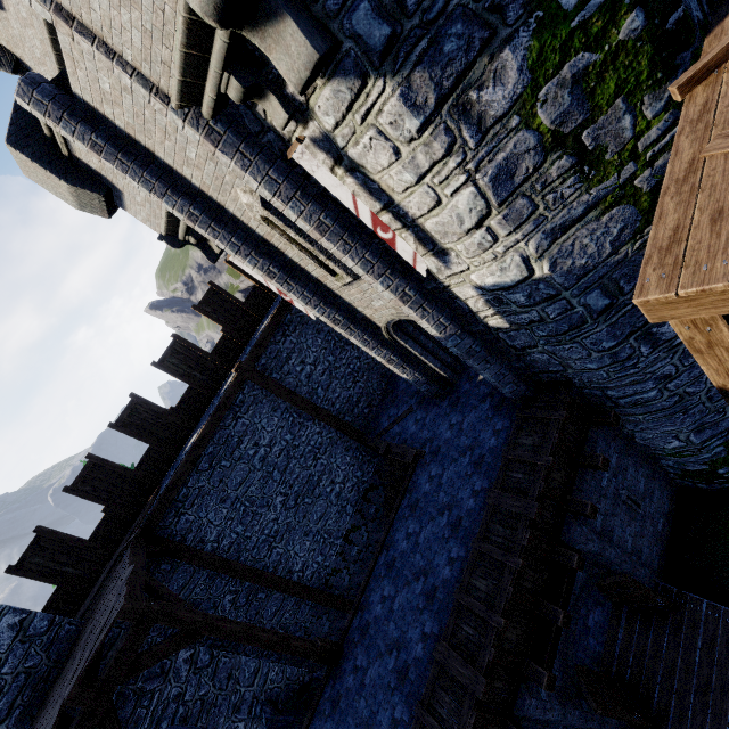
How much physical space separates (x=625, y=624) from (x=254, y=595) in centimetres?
995

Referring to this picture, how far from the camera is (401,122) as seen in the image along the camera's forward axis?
449cm

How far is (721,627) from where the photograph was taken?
25.3 ft

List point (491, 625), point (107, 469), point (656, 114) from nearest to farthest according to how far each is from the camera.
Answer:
point (656, 114) → point (491, 625) → point (107, 469)

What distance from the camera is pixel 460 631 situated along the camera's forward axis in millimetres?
6797

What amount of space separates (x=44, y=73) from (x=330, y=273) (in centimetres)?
1375

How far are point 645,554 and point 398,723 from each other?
7040 millimetres

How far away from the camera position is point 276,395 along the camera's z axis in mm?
11648

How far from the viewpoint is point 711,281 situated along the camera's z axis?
2686 millimetres

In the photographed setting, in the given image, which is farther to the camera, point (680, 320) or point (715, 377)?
point (715, 377)

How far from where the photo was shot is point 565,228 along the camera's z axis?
5.29 metres

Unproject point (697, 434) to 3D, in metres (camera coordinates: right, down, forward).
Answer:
(7.31, 1.54, 8.00)

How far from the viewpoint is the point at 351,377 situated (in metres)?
13.1

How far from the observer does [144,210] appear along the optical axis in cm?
858

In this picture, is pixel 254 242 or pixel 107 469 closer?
pixel 254 242

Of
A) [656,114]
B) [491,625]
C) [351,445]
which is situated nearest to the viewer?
[656,114]

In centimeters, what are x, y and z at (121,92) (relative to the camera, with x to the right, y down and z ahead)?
(-400, -447, 599)

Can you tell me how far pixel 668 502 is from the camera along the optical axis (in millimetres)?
9820

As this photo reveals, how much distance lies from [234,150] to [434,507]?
8.32m

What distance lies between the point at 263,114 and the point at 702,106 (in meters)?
5.13

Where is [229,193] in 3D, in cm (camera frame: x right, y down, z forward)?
(-266, -338, 718)

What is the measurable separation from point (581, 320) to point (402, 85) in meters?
4.57
